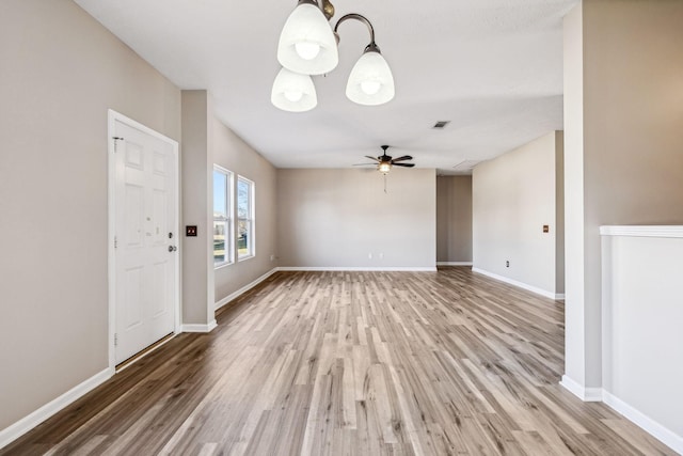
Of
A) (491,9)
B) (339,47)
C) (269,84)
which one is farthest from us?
(269,84)

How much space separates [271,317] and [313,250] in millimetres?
4534

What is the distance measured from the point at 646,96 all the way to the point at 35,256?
4.16m

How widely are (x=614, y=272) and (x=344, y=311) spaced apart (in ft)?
10.1

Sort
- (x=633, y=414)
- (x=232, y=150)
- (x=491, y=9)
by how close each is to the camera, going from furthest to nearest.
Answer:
(x=232, y=150) > (x=491, y=9) > (x=633, y=414)

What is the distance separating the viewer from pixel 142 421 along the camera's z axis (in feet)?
6.33

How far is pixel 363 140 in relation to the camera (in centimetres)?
587

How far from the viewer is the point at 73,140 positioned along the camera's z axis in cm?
219

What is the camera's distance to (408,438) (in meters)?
1.76

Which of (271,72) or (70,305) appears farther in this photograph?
(271,72)

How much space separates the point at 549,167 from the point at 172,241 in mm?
5848

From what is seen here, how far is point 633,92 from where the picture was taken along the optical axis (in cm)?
222

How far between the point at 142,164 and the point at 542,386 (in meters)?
3.87

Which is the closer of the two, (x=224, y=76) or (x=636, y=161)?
(x=636, y=161)

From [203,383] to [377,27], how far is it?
10.1ft

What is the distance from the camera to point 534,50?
9.42 ft

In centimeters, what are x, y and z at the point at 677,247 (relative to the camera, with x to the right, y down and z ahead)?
(185, 11, 174)

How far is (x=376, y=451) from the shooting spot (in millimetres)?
1653

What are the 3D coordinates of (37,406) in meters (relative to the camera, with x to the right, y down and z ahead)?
(-1.84, 1.08, 1.91)

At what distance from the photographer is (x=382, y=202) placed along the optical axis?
8641mm

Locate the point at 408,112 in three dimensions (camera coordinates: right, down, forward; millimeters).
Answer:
(936, -1618, 4438)

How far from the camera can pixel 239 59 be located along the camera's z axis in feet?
9.86
